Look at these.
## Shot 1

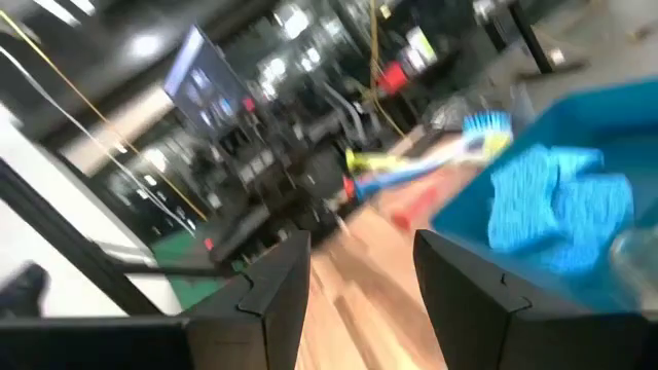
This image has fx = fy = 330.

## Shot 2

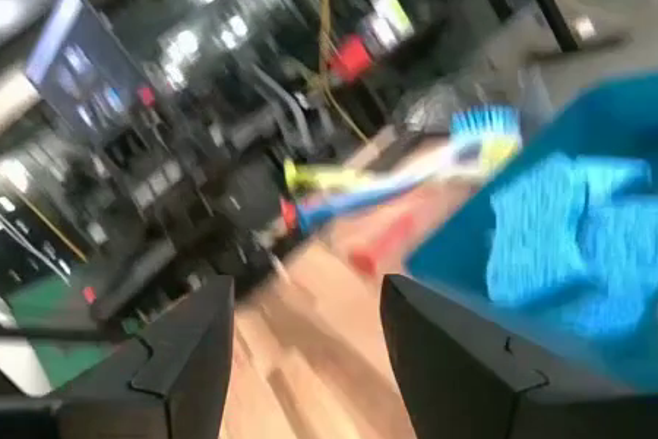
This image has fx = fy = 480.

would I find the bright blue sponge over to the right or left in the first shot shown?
right
